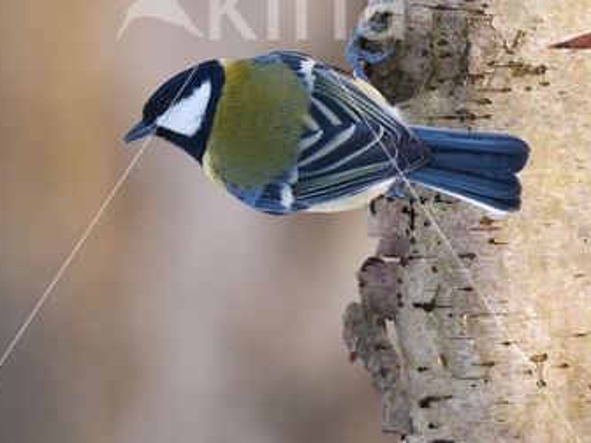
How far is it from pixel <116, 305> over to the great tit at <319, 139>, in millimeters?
266 mm
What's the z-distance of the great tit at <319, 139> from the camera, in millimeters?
651 mm
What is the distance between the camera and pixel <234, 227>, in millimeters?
881 mm
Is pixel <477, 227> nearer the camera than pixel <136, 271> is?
Yes
